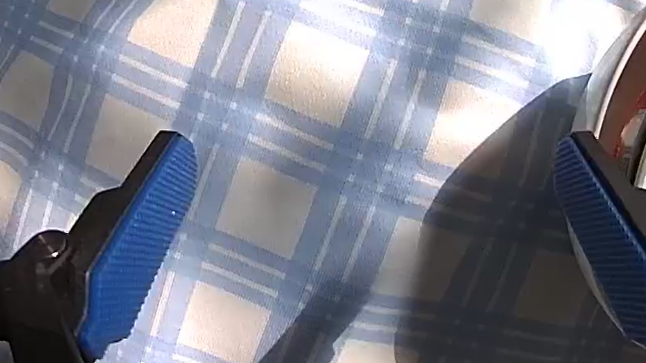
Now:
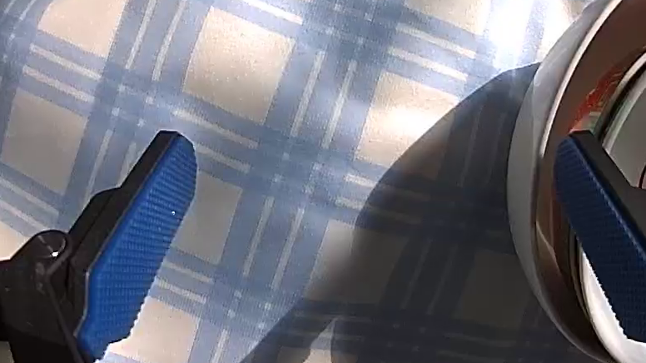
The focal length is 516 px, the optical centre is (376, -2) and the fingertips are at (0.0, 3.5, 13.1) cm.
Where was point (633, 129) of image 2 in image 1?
out of view
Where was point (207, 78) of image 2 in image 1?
[288, 86]
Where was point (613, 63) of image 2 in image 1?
out of view
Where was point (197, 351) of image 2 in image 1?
[265, 343]
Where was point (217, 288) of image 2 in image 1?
[289, 282]
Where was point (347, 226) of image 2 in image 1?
[415, 224]
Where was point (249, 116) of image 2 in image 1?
[326, 120]
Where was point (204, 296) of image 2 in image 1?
[275, 290]
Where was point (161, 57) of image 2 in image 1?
[244, 66]
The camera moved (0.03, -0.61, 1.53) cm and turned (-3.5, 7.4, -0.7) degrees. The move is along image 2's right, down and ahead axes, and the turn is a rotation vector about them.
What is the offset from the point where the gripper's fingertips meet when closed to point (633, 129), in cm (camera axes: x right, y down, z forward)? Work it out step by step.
Match in image 1: out of view, so can't triangulate
Depth by eye ≈ 13.7 cm
Right of the camera ≈ 7.7 cm
Down from the camera ≈ 3.9 cm
Offset = (right, down, depth) - fingertips = (7.7, 3.9, 13.7) - (0.0, 3.5, 13.1) = (7.7, 0.4, 0.6) cm
Would closing now pinch that exact spot? no
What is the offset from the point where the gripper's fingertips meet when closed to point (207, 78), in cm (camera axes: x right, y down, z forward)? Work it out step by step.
Match in image 1: (288, 86)
Lens distortion: too large to triangulate
Depth by eye ≈ 15.6 cm
Right of the camera ≈ -5.4 cm
Down from the camera ≈ 2.5 cm
Offset = (right, down, depth) - fingertips = (-5.4, 2.5, 15.6) - (0.0, 3.5, 13.1) = (-5.4, -1.0, 2.5) cm
Would closing now pinch that exact spot? no
